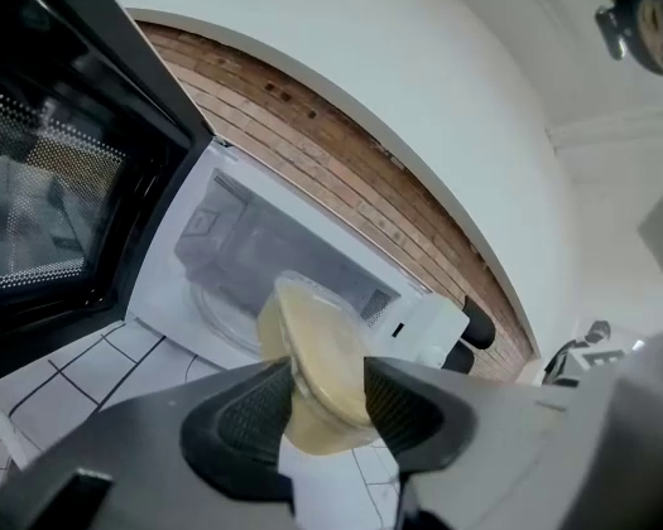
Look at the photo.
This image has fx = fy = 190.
camera-nearest of the surface at [448, 107] and the surface at [273, 430] - The surface at [273, 430].
the surface at [221, 206] depth from viewpoint - 32.6 centimeters.
direct distance the surface at [416, 355]–the surface at [397, 353] - 2.7 centimeters.
the surface at [397, 353] depth - 25.1 centimeters.
the surface at [163, 381] distance from lens - 14.8 centimeters.
direct distance the surface at [251, 244]–the surface at [221, 206] - 13.3 centimeters.
the surface at [416, 355] depth estimate - 24.2 centimeters.
measured depth of the surface at [251, 244] - 44.2 centimeters.
